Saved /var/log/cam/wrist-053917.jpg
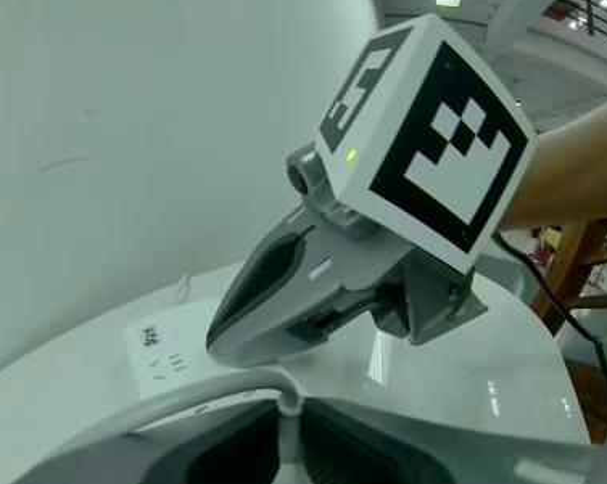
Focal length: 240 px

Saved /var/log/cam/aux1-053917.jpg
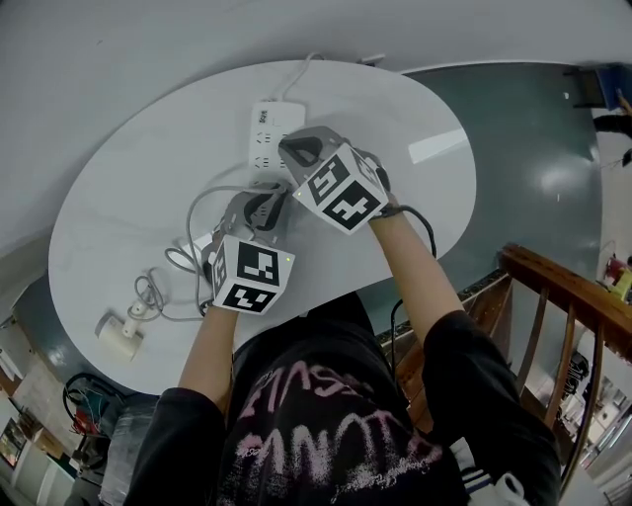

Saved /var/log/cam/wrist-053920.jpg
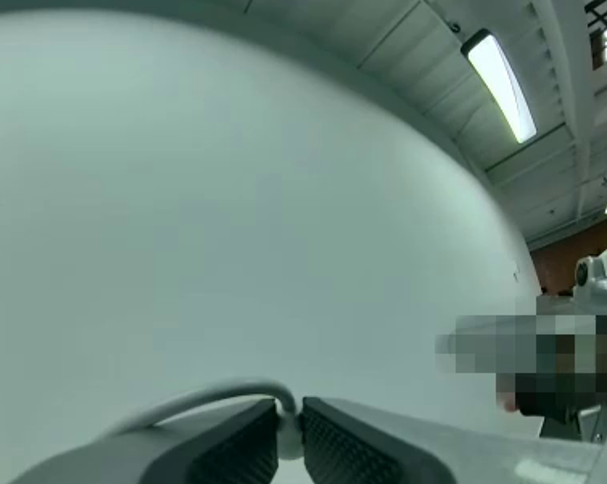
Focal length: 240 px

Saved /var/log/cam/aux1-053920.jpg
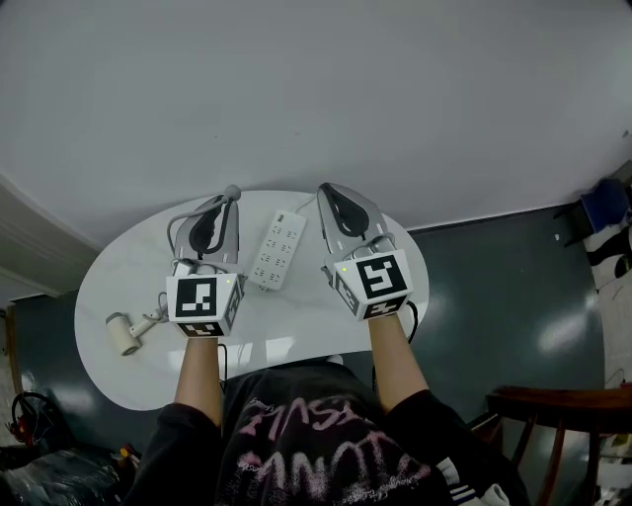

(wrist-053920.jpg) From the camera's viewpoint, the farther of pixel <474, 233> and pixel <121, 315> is pixel <474, 233>.
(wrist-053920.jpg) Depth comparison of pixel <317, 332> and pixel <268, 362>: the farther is pixel <317, 332>.
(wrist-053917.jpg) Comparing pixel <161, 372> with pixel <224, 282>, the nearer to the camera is pixel <161, 372>.
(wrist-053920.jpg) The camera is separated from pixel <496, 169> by 2323 mm.
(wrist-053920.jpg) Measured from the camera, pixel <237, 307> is 339 mm away.
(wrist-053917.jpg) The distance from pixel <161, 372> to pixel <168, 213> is 246 mm.
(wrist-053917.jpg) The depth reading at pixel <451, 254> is 99 mm.
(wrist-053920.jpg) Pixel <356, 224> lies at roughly 588 mm from the camera.
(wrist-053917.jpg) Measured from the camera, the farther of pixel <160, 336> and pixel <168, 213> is pixel <168, 213>.
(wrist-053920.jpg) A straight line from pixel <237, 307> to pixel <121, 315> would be 160 mm long.
